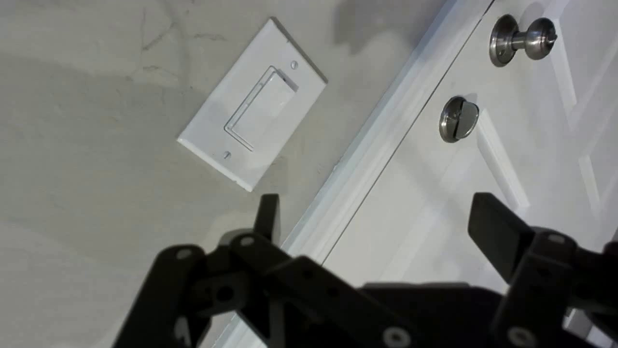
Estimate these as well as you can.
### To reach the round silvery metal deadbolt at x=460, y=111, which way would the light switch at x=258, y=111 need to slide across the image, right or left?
right

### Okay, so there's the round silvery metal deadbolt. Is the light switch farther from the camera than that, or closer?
closer

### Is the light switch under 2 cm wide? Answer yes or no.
no

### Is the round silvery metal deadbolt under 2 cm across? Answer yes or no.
no

